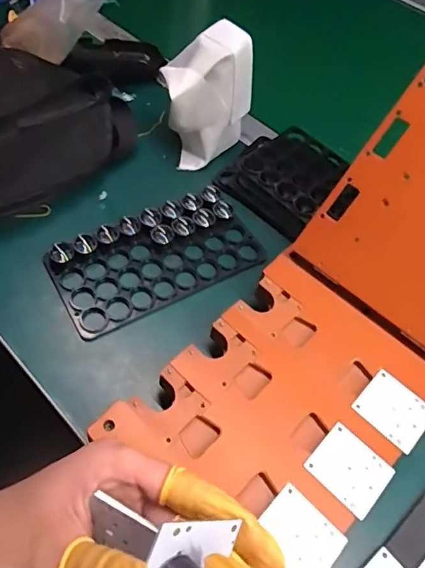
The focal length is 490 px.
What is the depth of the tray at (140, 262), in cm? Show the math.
Edge pixels: (61, 301), (239, 219)
Real span ≈ 18.6 cm
Span in pixels = √((239 - 61)² + (301 - 219)²) = 196 px
Distance = focal length × real span / span in pixels = 490 × 18.6 / 196 = 46.5 cm
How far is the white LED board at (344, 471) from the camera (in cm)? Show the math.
Edge pixels: (318, 444), (379, 497)
Real span ≈ 5.6 cm
Span in pixels = √((379 - 318)² + (497 - 444)²) = 81 px
Distance = focal length × real span / span in pixels = 490 × 5.6 / 81 = 33.9 cm
